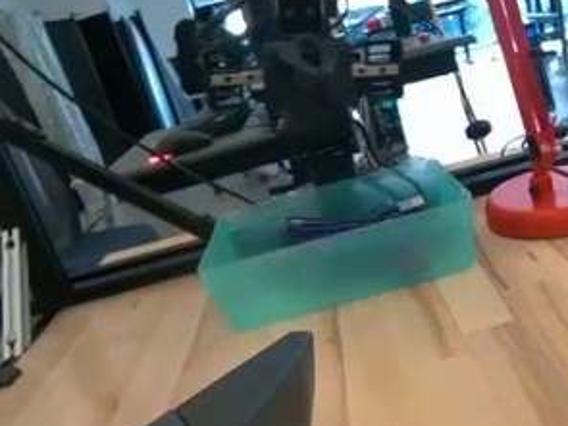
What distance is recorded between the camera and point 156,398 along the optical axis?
1.686 ft

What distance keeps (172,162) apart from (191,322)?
1.846 feet

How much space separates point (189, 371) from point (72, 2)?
17.384 feet

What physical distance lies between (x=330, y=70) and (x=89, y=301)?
1.442 ft

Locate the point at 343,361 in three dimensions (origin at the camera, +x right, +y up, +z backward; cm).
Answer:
(4.7, -11.4, -47.6)

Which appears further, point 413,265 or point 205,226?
point 205,226

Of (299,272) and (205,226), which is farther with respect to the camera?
(205,226)

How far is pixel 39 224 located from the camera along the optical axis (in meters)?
0.782

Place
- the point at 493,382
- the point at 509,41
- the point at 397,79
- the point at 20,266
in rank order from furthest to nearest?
the point at 20,266 > the point at 397,79 > the point at 509,41 > the point at 493,382

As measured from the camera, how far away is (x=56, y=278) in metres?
0.796

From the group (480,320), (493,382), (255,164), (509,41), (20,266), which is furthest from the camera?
(255,164)

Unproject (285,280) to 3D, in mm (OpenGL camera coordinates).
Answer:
(4, -60, -564)

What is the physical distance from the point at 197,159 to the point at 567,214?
0.751 meters

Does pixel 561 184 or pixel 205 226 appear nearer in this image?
pixel 561 184

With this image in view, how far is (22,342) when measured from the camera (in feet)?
2.329

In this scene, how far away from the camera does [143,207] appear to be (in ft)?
2.530

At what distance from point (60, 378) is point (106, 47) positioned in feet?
15.762

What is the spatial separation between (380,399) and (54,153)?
1.655 ft

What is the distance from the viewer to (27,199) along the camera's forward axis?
0.774 m

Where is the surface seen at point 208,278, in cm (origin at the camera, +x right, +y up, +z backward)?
(-6.3, -5.8, -56.5)

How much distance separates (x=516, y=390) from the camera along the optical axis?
1.227 feet

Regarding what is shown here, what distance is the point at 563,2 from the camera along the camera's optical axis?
16.674ft

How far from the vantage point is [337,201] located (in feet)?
2.403
